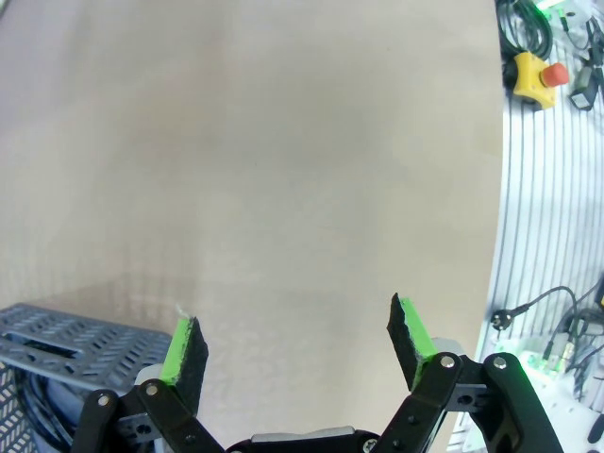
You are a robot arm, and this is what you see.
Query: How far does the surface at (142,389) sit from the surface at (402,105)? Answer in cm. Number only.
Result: 30.7
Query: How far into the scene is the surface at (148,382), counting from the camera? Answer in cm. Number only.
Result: 9.0
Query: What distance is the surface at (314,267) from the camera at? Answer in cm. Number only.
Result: 30.2
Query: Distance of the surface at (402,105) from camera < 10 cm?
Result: No
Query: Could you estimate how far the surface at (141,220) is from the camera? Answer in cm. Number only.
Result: 27.7
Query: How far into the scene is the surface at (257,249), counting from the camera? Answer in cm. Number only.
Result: 29.4
